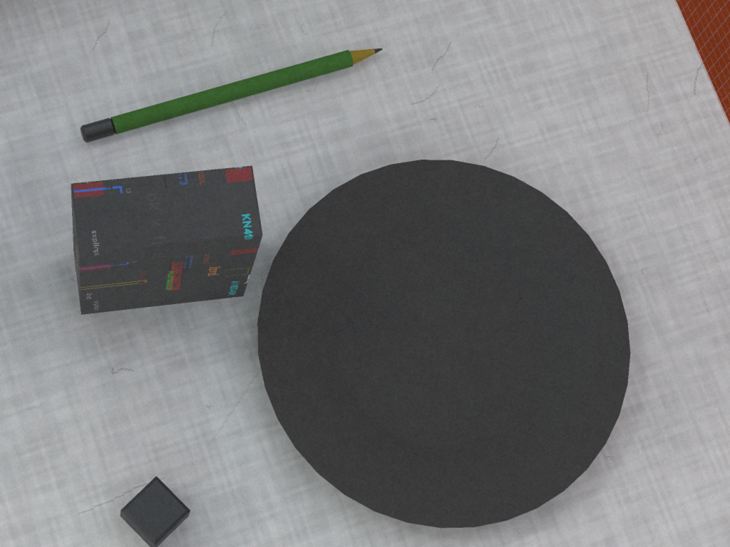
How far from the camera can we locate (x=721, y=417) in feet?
2.539

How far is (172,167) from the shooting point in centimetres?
76.7

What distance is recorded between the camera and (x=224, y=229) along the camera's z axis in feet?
2.181

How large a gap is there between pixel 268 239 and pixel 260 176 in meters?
0.030

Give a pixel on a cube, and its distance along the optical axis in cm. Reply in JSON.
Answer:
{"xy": [155, 513], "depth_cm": 70.1}

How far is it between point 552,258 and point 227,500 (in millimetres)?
185

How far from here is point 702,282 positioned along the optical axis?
2.597ft

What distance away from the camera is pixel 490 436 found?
75.0cm

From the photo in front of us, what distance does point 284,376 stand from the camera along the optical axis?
73.4 centimetres

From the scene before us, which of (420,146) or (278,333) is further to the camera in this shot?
(420,146)

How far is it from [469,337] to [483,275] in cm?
3.1

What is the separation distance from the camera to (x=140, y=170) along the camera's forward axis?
30.09 inches

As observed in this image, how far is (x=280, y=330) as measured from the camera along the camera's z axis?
0.739 m

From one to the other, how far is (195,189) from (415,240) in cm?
13.8

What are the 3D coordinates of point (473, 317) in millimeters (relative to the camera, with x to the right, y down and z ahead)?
(49, 20, 765)

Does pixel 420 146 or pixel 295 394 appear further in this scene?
pixel 420 146

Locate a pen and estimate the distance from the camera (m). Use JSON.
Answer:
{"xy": [222, 94], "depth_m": 0.772}

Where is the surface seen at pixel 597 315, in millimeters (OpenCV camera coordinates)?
(106, 19, 765)
